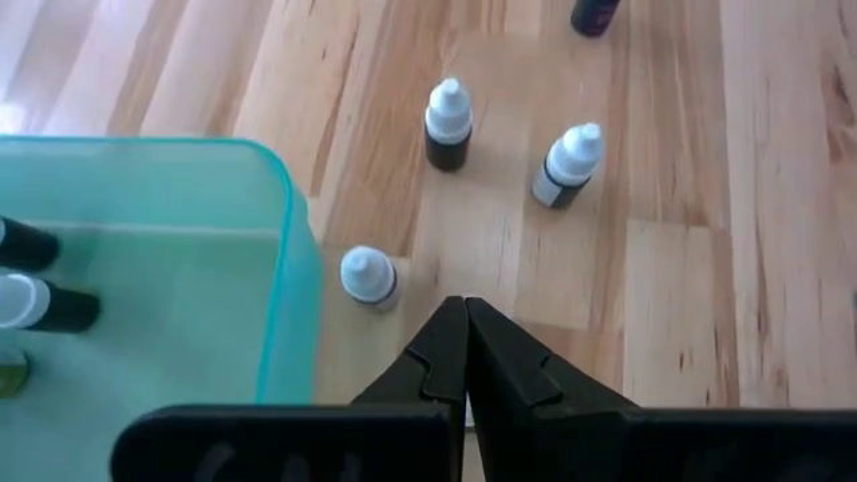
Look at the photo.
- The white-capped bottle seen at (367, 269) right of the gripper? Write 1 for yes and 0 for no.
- 0
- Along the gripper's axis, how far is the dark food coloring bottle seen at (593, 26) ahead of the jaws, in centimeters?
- I'd say 13 cm.
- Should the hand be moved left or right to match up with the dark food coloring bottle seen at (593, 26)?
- It's right for the dark food coloring bottle seen at (593, 26).
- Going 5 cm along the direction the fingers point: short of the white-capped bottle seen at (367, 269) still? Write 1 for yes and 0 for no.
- 0
